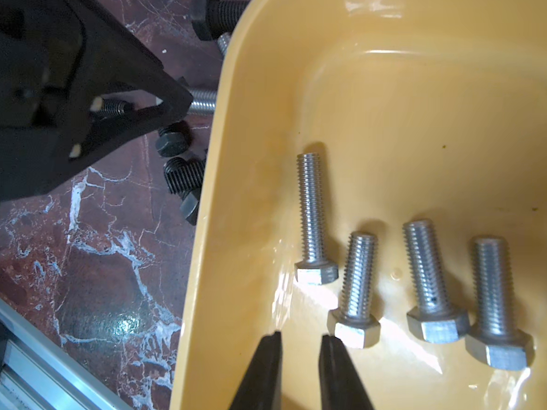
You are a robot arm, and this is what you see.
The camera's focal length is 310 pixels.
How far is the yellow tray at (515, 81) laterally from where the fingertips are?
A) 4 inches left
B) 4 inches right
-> B
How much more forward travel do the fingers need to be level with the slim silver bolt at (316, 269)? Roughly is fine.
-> 2 inches
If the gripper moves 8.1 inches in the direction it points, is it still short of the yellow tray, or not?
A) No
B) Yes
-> A
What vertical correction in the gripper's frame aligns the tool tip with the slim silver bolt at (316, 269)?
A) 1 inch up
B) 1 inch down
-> B
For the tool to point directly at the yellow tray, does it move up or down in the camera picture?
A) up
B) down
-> A
